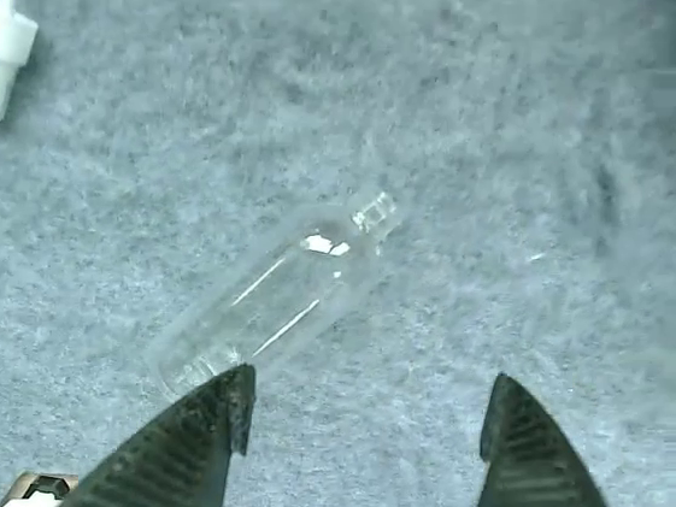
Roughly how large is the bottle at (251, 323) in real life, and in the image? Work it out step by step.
Physical size ≈ 13.2 cm
Edges: (167, 398), (392, 199)
Apparent size = √((392 − 167)² + (398 − 199)²) = 300 px
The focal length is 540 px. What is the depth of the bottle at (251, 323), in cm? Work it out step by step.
Distance = focal length × physical size ÷ apparent size = 540 × 13.2 ÷ 300 = 23.8 cm
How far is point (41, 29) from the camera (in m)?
0.212
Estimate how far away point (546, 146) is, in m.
0.200
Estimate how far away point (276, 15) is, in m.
0.200
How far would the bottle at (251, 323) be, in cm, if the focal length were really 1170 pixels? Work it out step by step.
Distance = focal length × physical size ÷ apparent size = 1170 × 13.2 ÷ 300 = 51.5 cm
